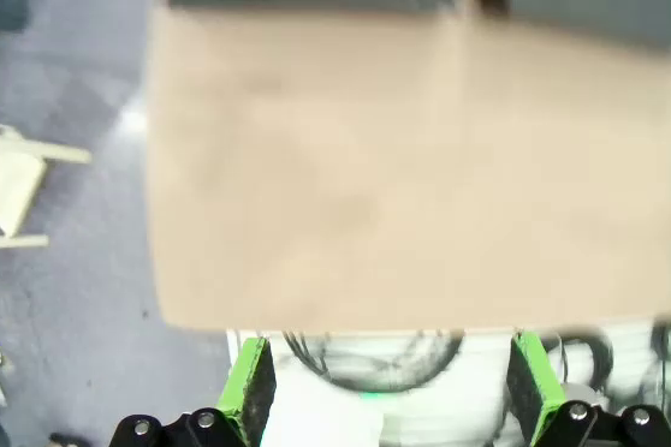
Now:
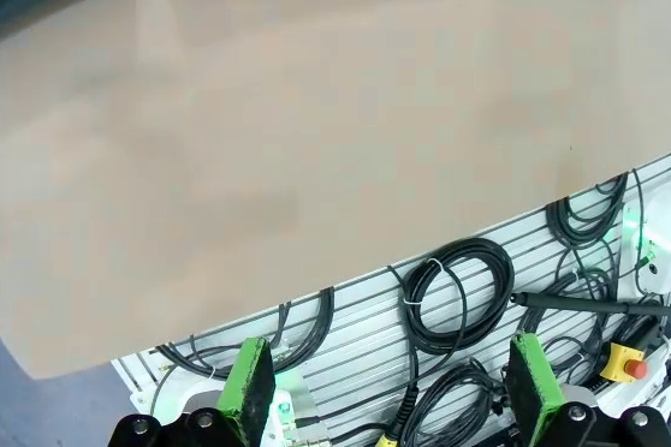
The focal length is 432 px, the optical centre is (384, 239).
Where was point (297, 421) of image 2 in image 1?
[381, 444]
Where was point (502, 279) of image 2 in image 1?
[601, 369]
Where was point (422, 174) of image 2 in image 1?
[597, 256]
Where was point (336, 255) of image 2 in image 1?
[510, 302]
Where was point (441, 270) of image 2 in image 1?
[558, 346]
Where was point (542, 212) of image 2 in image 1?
[653, 320]
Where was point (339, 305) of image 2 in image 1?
[465, 350]
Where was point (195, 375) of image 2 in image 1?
[308, 371]
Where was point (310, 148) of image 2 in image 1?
[526, 206]
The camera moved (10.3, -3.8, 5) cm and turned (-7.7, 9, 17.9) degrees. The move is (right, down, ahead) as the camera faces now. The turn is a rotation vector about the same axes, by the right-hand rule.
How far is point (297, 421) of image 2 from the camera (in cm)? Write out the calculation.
In image 1: (381, 444)
Lens distortion: too large to triangulate
Estimated depth ~ 56.6 cm
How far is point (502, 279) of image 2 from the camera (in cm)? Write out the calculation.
In image 1: (601, 369)
Lens distortion: too large to triangulate
Estimated depth ~ 62.9 cm
